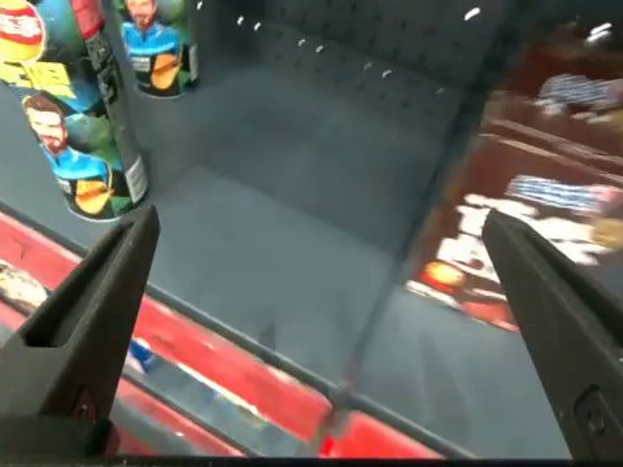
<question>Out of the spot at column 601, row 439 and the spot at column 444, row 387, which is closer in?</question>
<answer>the spot at column 601, row 439</answer>
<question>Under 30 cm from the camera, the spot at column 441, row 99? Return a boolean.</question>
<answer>false</answer>
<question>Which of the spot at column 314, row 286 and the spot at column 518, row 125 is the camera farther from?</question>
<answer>the spot at column 314, row 286</answer>
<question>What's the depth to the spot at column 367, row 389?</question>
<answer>25.6 cm</answer>
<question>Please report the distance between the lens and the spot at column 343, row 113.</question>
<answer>41.2 cm</answer>
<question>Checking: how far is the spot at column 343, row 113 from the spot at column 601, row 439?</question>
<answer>36.9 cm</answer>
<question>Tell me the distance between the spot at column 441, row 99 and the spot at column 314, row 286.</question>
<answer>21.5 cm</answer>
